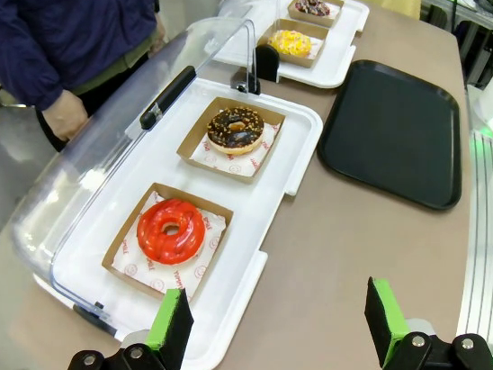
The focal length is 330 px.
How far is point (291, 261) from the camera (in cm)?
43.1
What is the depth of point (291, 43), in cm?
64.8
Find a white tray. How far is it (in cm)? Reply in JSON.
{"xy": [221, 298], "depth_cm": 39.6}
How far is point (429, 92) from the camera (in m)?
0.64
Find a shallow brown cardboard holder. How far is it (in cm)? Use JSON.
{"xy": [165, 192], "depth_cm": 46.0}
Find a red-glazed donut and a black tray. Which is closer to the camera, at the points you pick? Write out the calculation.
Red-glazed donut: pixel (165, 248), depth ≈ 39.9 cm
Black tray: pixel (389, 138), depth ≈ 55.6 cm
Compare the depths: 39.9 < 55.6
Answer: red-glazed donut
